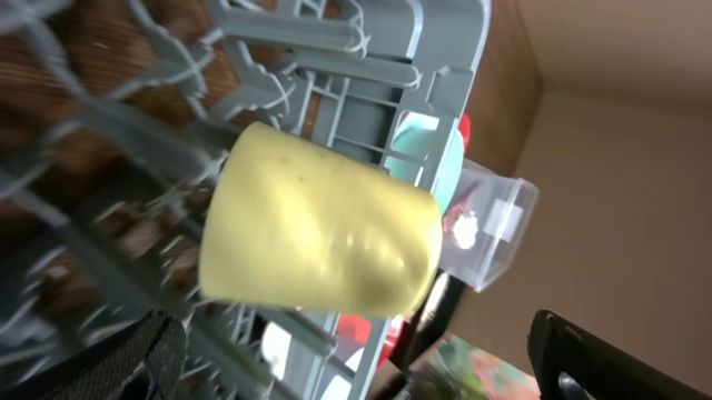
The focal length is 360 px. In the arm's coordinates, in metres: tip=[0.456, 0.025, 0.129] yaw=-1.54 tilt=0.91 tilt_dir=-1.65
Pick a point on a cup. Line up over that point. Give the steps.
Cup: pixel (317, 222)
Where the gripper would land: (218, 241)
Gap right in the picture ≈ 0.024 m
Gap up in the picture ≈ 0.006 m
Picture right, in the arm's axes = (cos(yaw), sin(yaw)) = (cos(-1.54), sin(-1.54)) = (0.031, -1.000)
Picture up, in the arm's axes = (-sin(yaw), cos(yaw)) = (1.000, 0.031)
Move = gap right * picture right + gap up * picture up = 0.024 * (0.031, -1.000) + 0.006 * (1.000, 0.031) = (0.007, -0.024) m
Target = tip + move = (0.456, 0.025) + (0.007, -0.024) = (0.463, 0.001) m
Distance to move = sqrt(0.007^2 + (-0.024)^2) = 0.025 m
Already lined up (within 0.02 m)? 0.025 >= 0.02, so no
